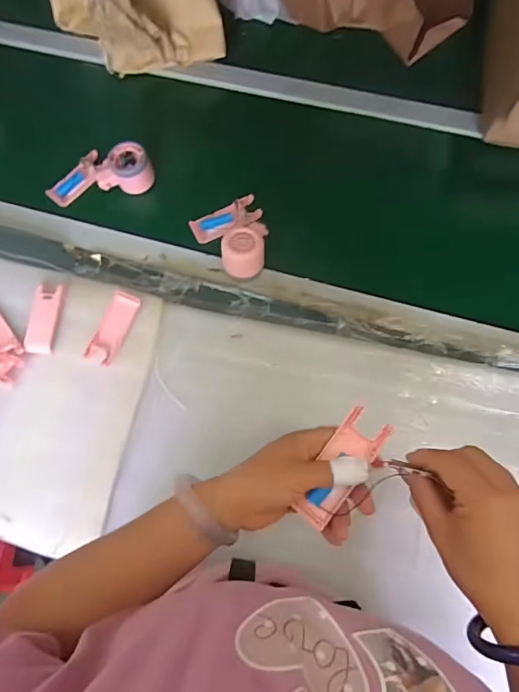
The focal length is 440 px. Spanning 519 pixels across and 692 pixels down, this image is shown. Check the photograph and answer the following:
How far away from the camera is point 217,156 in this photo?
87.6cm

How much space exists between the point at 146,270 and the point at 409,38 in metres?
0.53

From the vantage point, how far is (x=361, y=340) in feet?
1.98

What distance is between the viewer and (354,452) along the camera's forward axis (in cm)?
37.2

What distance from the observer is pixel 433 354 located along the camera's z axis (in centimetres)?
59.3

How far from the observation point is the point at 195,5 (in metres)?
0.69

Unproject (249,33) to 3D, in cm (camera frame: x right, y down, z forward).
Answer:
(-1.8, -55.3, 78.5)

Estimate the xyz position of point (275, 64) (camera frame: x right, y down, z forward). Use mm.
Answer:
(29, -515, 813)

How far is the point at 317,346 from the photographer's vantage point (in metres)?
0.60

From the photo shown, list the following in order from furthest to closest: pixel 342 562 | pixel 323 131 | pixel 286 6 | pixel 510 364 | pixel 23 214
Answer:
pixel 323 131, pixel 286 6, pixel 23 214, pixel 510 364, pixel 342 562

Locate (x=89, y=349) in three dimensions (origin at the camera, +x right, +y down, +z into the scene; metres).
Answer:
(-0.233, 0.005, 0.601)

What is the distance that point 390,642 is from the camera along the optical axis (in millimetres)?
274

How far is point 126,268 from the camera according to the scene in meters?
0.65

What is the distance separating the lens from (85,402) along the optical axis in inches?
22.88

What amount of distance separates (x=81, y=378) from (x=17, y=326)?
12.8 centimetres

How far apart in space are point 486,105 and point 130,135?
0.60 meters

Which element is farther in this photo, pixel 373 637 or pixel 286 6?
pixel 286 6

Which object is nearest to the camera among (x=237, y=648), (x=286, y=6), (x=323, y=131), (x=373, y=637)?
(x=237, y=648)

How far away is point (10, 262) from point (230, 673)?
638 mm

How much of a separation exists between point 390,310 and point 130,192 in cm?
43.2

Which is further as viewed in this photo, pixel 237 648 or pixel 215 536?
pixel 215 536

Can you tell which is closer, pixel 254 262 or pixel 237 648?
pixel 237 648

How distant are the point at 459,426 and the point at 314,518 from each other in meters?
0.28
